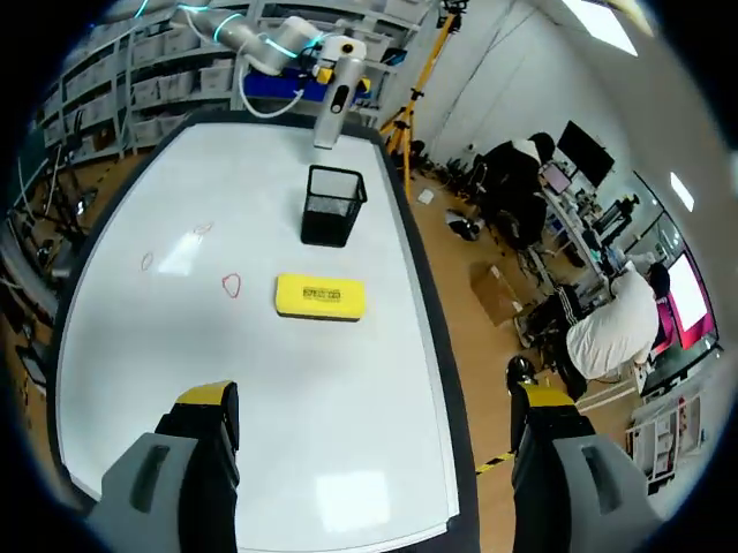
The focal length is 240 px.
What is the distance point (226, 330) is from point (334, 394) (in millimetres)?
148

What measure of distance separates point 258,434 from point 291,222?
308mm

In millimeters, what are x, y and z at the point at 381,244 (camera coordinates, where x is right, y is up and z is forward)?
(10, 62, 405)

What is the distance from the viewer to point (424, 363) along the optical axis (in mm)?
311

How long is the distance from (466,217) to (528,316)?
1069 millimetres

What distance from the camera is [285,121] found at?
1.894ft

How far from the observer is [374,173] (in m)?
0.537

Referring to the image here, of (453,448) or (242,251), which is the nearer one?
(453,448)

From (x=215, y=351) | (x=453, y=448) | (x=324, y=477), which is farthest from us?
(x=453, y=448)

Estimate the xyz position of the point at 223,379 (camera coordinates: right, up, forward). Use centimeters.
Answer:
(-16.7, -10.8, 21.4)

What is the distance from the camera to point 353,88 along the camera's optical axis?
30.8cm

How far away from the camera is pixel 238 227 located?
329mm

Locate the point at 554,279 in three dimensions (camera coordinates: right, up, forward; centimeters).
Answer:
(210.9, 2.9, 230.4)

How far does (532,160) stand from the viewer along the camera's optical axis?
1.303m

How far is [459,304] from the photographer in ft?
4.943

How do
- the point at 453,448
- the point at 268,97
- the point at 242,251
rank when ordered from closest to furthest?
the point at 453,448, the point at 242,251, the point at 268,97

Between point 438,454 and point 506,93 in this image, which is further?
point 506,93

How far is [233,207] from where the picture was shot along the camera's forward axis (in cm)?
34.5

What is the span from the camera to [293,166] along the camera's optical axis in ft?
1.499

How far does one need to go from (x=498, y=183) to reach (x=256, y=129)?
5.023 ft

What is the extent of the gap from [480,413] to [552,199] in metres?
1.628

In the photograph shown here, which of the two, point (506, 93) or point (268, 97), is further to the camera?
point (506, 93)

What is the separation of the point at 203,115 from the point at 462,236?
6.429 feet
